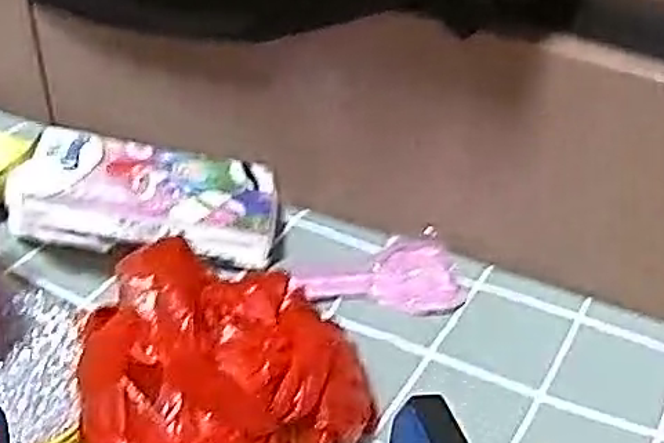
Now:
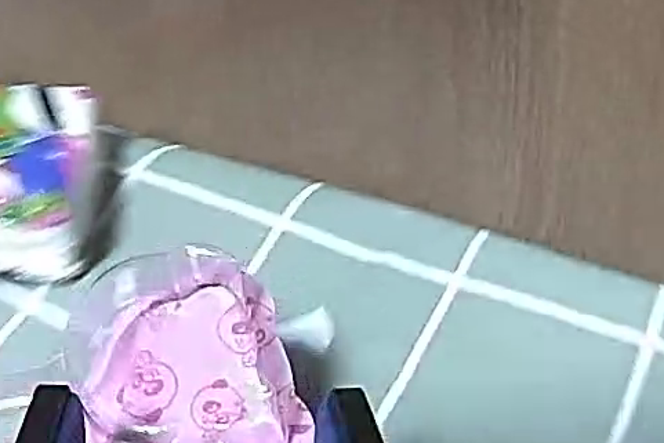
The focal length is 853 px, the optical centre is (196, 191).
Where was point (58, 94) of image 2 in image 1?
[255, 168]
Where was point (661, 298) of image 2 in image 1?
[587, 300]
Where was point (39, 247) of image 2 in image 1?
[252, 246]
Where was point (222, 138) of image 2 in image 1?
[343, 209]
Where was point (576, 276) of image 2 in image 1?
[540, 290]
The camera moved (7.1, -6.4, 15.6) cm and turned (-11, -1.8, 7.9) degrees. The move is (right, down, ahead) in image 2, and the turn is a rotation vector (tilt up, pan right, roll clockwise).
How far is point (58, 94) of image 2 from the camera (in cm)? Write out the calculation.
In image 1: (255, 168)
Lens distortion: small
With the camera's turn undone = (255, 168) rotated by (11, 1.8, -7.9) degrees = (268, -9)
Disparity in x = 268 - 58 = 210 px
Pixels from centre = 268 - 196 = 72 px
Depth = (focal length * move right - pixels from centre * move ahead) / disparity = (853 * 7.1 - 72 * 15.6) / 210 = (6056.3 - 1123.2) / 210 = 4933.1 / 210 = 23.5 cm
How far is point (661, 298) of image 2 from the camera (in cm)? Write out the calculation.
In image 1: (587, 300)
Lens distortion: too large to triangulate
Depth by eye ~ 17.1 cm
